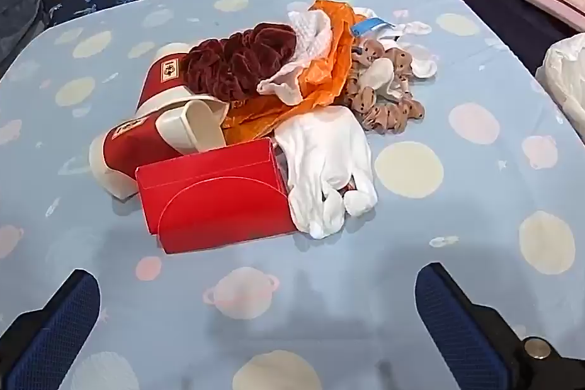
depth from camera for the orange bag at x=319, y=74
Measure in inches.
about 9.9 inches
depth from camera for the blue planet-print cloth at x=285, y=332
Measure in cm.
about 20.1 centimetres
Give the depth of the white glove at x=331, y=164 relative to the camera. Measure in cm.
about 24.4 centimetres
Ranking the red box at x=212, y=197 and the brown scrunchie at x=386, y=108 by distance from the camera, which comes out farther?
the brown scrunchie
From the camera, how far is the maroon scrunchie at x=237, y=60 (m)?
about 0.258 metres
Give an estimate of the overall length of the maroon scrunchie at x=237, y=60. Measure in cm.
about 8.2 centimetres
